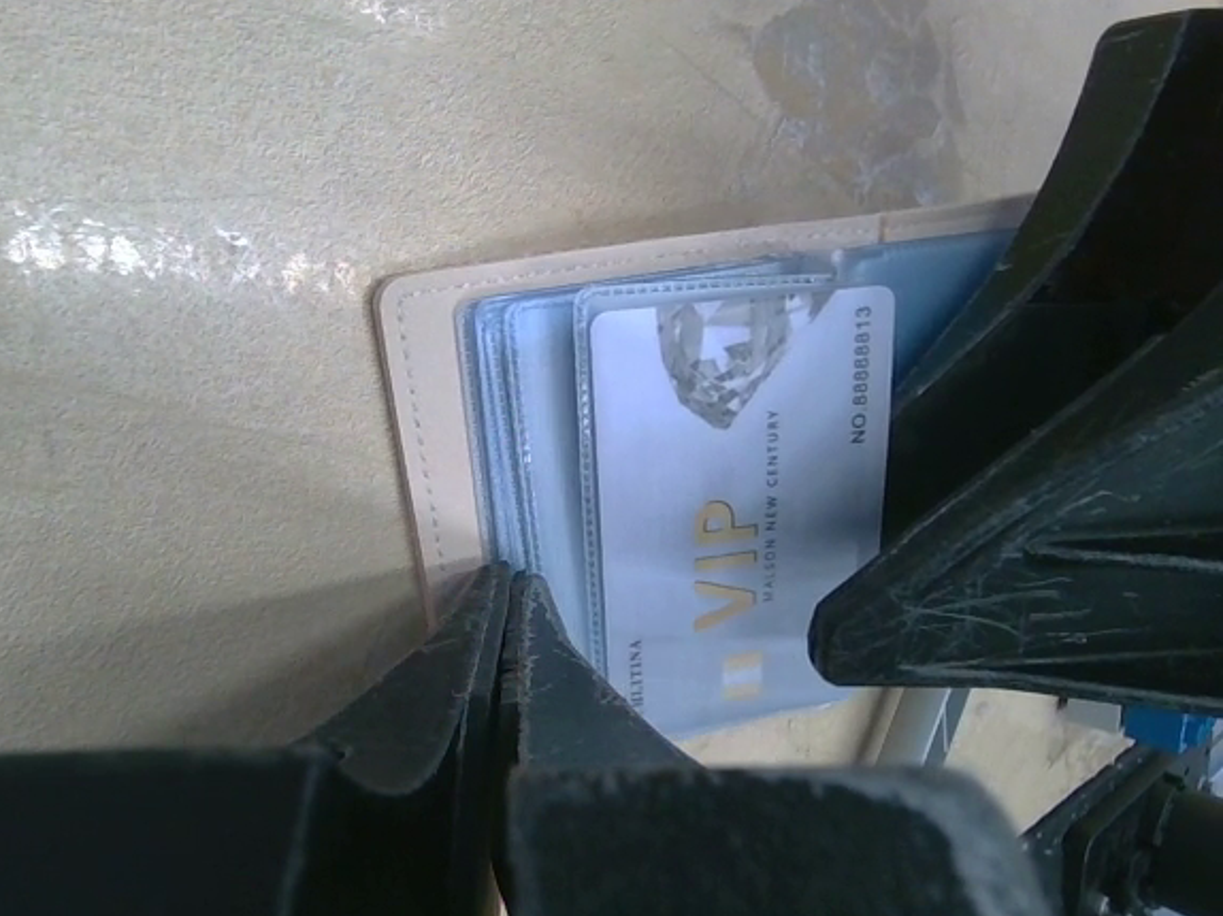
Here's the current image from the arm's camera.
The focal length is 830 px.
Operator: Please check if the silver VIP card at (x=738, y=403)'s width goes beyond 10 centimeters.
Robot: no
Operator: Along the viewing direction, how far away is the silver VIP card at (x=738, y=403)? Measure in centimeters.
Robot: approximately 14.3 centimeters
